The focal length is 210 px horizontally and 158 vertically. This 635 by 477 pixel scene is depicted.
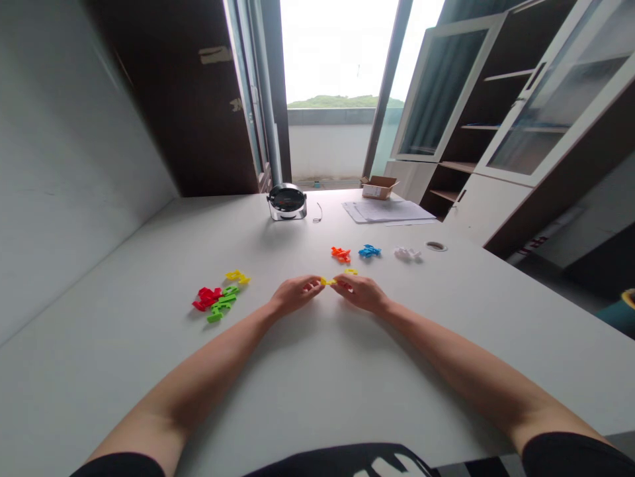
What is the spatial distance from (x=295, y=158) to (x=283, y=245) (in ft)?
9.791

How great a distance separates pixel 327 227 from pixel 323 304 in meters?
0.415

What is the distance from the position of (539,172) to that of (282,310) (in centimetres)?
170.1

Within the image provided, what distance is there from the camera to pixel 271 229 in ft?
2.634

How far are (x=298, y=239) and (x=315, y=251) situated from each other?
0.328ft

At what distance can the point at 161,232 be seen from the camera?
762mm

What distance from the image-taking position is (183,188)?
41.58 inches

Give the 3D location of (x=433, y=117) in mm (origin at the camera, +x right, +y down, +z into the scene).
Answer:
(936, -1301, 1734)

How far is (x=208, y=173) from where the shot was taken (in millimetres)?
1016

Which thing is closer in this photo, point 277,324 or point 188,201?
point 277,324

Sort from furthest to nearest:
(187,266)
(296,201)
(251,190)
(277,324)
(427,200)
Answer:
(427,200) → (251,190) → (296,201) → (187,266) → (277,324)

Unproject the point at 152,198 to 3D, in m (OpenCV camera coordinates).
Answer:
(-0.740, -0.239, 0.876)

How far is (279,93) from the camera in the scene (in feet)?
5.116

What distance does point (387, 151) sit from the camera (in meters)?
2.060

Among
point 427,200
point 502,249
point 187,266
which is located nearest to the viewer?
point 187,266

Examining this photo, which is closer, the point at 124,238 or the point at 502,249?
the point at 124,238

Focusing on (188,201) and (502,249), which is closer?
(188,201)

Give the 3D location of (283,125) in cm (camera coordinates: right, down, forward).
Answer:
(-29.4, -129.2, 174.9)

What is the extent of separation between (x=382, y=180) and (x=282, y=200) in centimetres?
57.2

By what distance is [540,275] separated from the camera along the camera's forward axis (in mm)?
1802

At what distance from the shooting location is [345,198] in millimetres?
1058

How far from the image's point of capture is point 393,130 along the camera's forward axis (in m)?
2.032

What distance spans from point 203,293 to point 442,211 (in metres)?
2.088
